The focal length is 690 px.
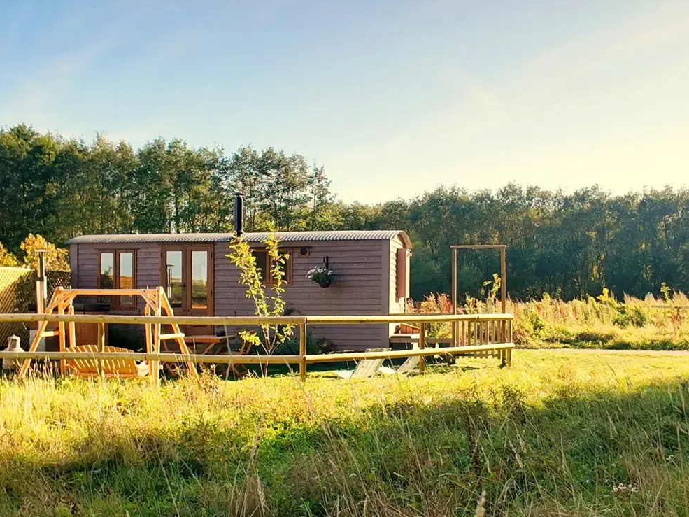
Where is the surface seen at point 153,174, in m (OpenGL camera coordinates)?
(-9.47, 4.10, -35.06)

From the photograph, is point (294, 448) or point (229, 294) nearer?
point (294, 448)

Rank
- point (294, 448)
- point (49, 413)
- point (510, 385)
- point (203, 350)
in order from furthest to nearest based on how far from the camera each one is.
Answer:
point (203, 350)
point (510, 385)
point (49, 413)
point (294, 448)

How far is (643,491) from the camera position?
298 cm

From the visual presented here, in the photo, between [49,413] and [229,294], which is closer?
[49,413]

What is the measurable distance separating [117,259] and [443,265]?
20774 mm

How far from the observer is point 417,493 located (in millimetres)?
3459

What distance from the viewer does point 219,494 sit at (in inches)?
147

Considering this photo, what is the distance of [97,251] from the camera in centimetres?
1632

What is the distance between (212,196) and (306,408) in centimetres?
3051

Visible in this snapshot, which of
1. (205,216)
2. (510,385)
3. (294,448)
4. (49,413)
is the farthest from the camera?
(205,216)

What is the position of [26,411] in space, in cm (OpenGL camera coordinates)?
(-256, -124, -555)

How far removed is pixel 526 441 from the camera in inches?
178

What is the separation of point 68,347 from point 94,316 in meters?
1.98

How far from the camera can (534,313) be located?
17448 millimetres

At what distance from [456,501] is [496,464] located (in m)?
0.92

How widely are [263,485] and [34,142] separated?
1453 inches

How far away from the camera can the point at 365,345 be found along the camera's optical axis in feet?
46.6

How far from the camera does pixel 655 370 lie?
9238 mm

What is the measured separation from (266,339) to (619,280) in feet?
102

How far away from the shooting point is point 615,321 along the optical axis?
1820 centimetres

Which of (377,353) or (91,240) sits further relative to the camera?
(91,240)

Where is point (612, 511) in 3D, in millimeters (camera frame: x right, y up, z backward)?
(1192, -1126, -2973)
